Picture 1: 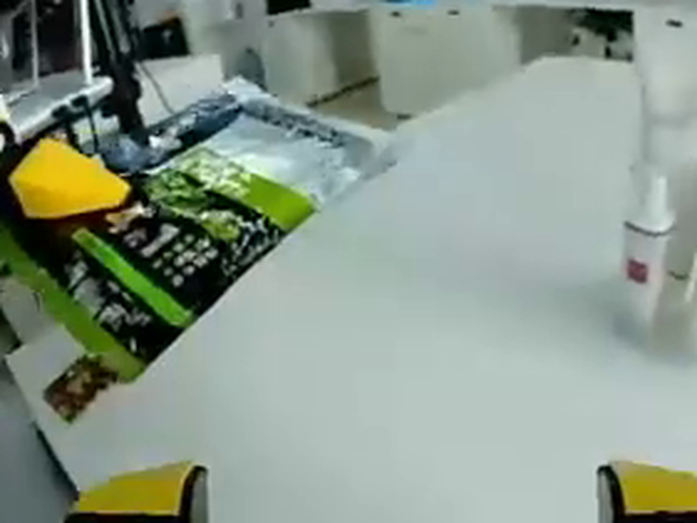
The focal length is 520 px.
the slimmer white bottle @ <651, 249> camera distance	271 millimetres.
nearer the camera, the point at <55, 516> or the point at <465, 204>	The point at <55, 516>.
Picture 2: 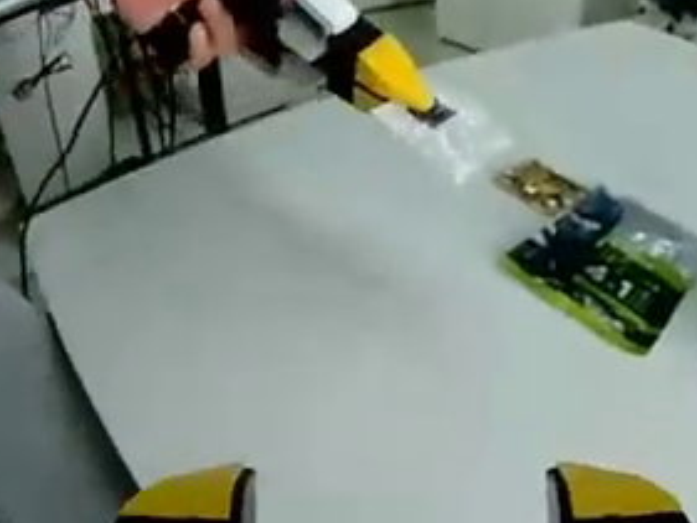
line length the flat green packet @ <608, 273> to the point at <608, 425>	120 millimetres.
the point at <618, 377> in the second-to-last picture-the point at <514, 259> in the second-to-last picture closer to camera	The point at <618, 377> in the second-to-last picture.
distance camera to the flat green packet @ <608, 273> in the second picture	323 millimetres.
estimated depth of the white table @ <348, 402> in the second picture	262 millimetres.
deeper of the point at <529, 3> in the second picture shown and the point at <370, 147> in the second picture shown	The point at <529, 3> in the second picture shown.
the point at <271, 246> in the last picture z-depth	358 millimetres.
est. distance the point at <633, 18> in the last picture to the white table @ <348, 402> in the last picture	3678 millimetres.
